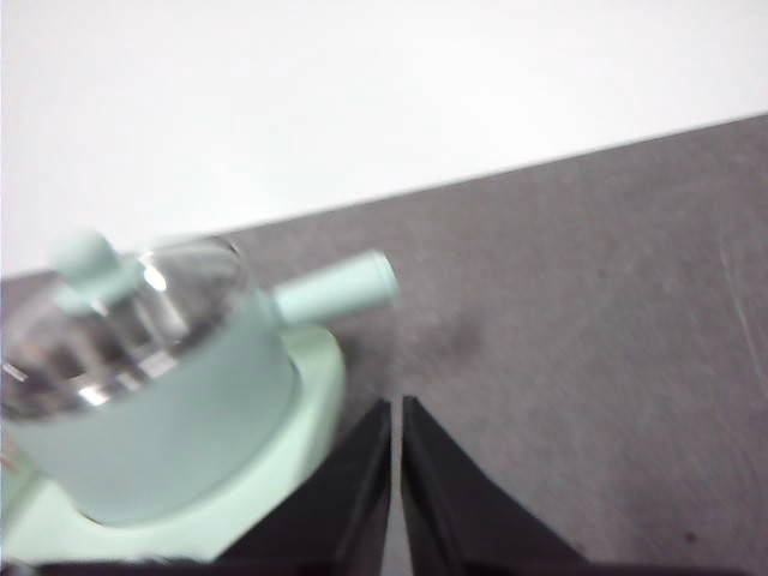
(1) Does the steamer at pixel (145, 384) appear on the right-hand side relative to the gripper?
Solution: no
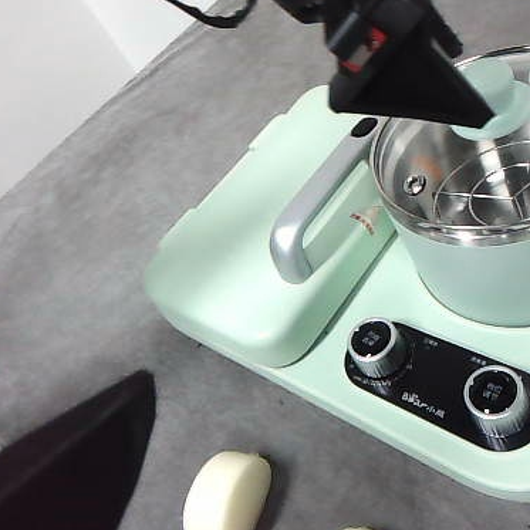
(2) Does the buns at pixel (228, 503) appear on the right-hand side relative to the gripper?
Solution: no
